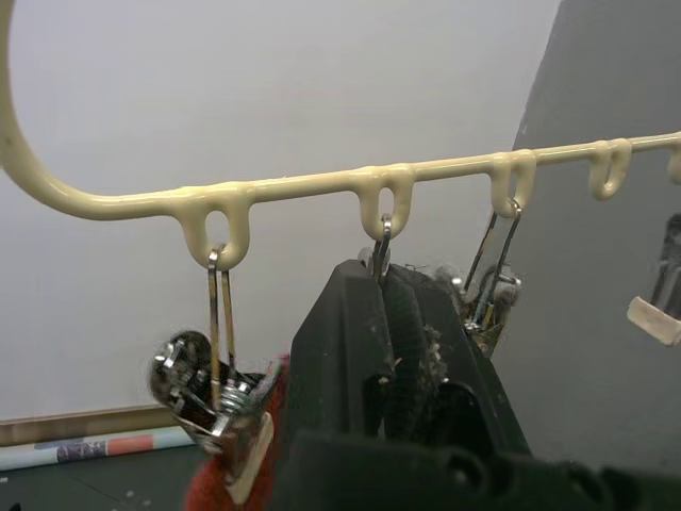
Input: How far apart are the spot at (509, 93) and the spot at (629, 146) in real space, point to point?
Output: About 78.6 centimeters.
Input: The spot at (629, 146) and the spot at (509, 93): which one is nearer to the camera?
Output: The spot at (629, 146).
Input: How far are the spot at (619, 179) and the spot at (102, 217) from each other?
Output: About 15.9 centimeters.
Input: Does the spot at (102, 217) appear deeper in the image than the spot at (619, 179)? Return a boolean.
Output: False
